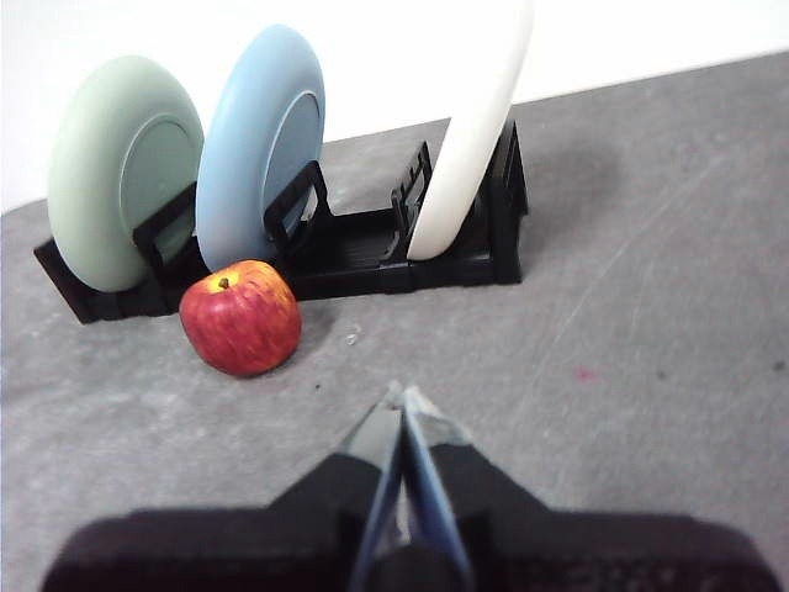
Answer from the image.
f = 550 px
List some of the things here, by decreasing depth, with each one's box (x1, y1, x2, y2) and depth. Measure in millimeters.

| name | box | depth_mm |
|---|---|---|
| black dish rack | [35, 120, 528, 323] | 493 |
| white plate | [48, 57, 203, 291] | 414 |
| blue plate | [196, 25, 325, 271] | 365 |
| red apple | [180, 260, 301, 376] | 340 |
| white plate | [408, 0, 534, 260] | 304 |

